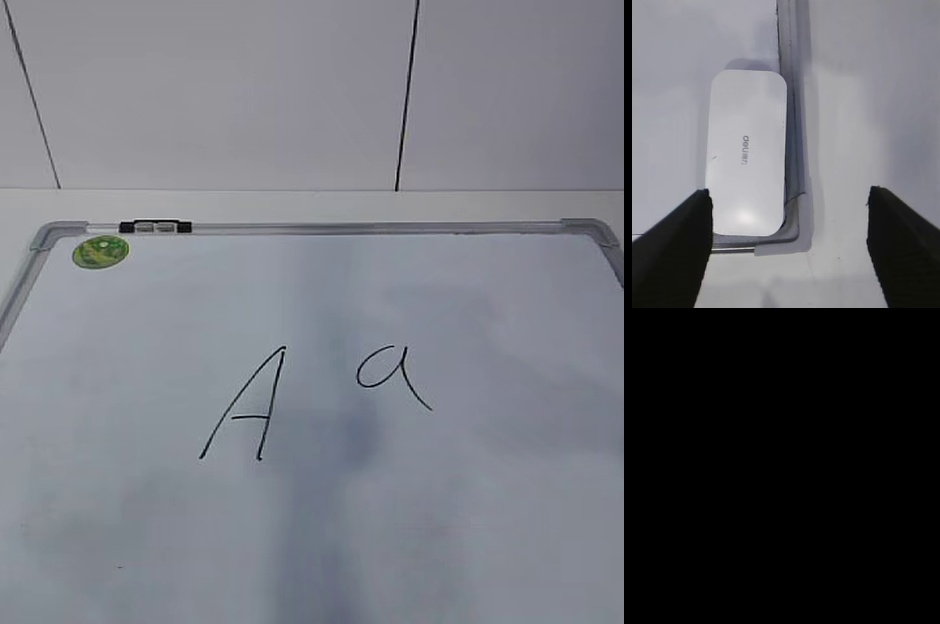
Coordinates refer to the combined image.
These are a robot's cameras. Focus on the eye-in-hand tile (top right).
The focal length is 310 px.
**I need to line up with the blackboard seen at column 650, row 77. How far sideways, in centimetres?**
left by 12.1 centimetres

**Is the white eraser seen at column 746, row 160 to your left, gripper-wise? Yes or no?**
yes

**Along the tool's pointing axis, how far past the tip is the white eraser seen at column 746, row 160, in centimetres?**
roughly 12.2 centimetres

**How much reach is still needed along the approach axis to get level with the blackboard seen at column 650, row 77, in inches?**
roughly 7.4 inches

